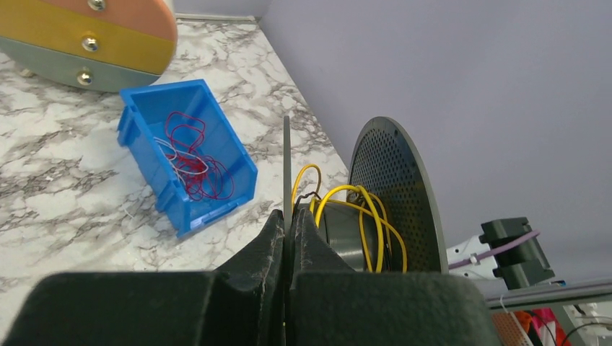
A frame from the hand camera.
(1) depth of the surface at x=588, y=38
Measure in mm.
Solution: 552 mm.
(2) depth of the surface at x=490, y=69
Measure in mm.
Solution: 657 mm.
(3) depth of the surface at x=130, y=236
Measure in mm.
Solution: 502 mm.
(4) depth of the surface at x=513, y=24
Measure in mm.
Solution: 609 mm.
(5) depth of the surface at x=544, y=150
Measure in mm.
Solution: 643 mm.
